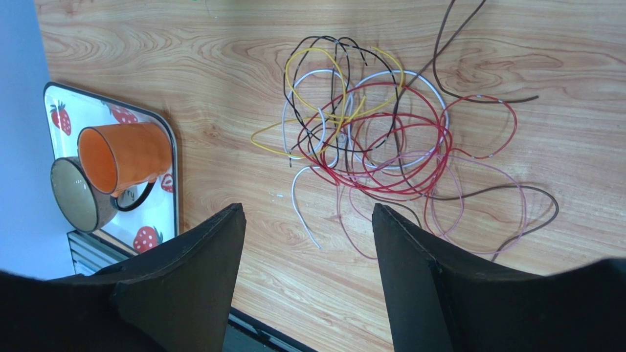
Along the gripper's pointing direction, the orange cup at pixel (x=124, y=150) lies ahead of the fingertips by 7.6 in.
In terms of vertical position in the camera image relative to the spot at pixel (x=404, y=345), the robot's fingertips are further up.
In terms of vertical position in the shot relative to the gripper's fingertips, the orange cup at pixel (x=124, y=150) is further up.
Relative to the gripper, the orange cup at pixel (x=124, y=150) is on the left.
